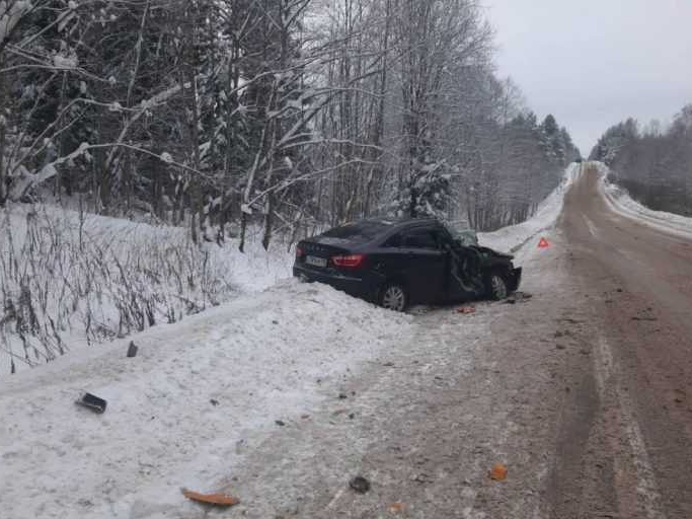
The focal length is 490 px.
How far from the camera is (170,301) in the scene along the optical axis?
7429 millimetres

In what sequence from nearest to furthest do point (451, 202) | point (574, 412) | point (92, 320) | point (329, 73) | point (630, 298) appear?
1. point (574, 412)
2. point (92, 320)
3. point (630, 298)
4. point (329, 73)
5. point (451, 202)

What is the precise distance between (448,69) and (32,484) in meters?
20.3

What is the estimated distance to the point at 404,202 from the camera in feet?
67.8

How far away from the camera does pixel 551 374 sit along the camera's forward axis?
5.13 meters

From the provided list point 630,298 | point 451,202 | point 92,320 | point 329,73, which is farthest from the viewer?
point 451,202

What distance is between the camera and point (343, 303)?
23.6 ft

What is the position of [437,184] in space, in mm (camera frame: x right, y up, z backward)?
(3896, 3180, -20727)

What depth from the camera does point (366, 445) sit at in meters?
3.76

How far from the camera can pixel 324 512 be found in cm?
296

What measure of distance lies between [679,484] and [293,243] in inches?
507

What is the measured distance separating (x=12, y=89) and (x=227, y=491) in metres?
14.8

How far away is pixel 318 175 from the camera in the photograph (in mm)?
15880

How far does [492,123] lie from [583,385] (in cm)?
3578

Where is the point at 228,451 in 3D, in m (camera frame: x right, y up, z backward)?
(-0.88, -1.44, -3.70)

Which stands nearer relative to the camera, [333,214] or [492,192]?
[333,214]

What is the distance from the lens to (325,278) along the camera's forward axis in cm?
770

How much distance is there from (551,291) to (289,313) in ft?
19.6

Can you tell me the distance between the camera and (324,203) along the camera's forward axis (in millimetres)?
23968

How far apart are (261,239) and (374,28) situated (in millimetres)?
7956

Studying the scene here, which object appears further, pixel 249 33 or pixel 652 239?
pixel 652 239

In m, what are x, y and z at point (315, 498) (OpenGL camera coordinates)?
(-0.19, -1.52, -3.11)

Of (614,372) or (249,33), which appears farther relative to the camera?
(249,33)
